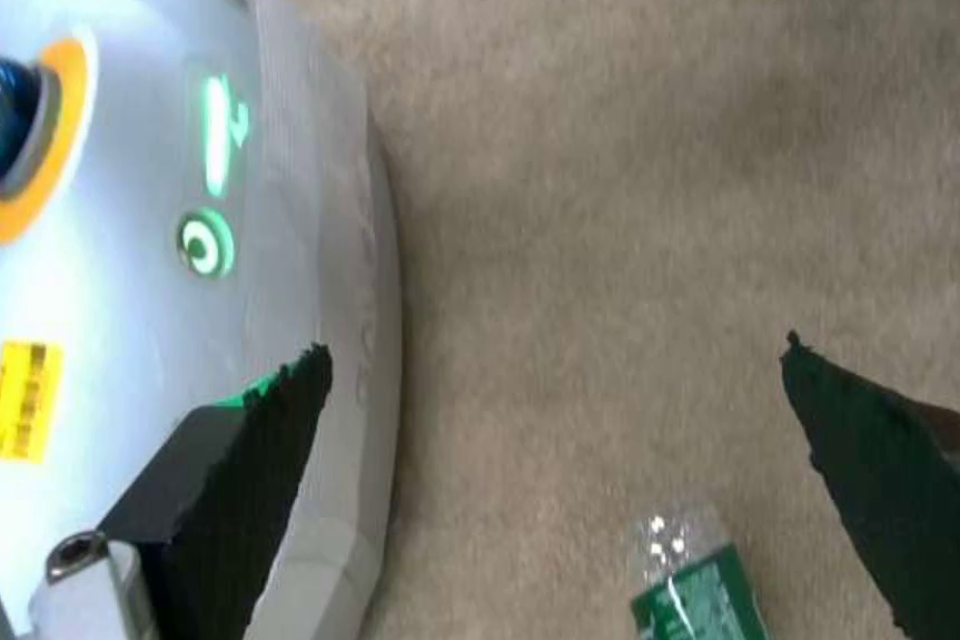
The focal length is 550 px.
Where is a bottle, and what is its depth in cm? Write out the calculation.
Pixel: (704, 623)
Endpoints: (638, 635), (752, 592)
Apparent span = sqrt((752 - 638)**2 + (635 - 592)**2) = 122 px
True span ~ 5.9 cm
Depth = focal length * true span / apparent span = 550 * 5.9 / 122 = 26.6 cm
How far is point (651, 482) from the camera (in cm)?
34.4
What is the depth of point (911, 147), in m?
0.31
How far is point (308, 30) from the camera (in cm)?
39.0
